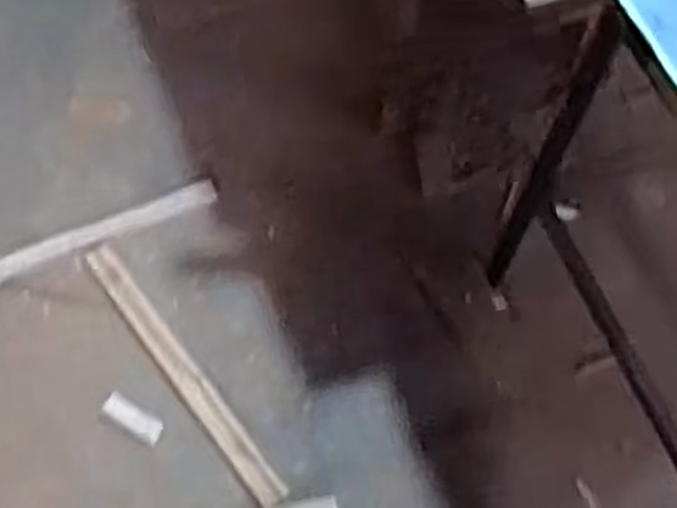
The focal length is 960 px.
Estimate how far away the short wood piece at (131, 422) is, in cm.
140.2
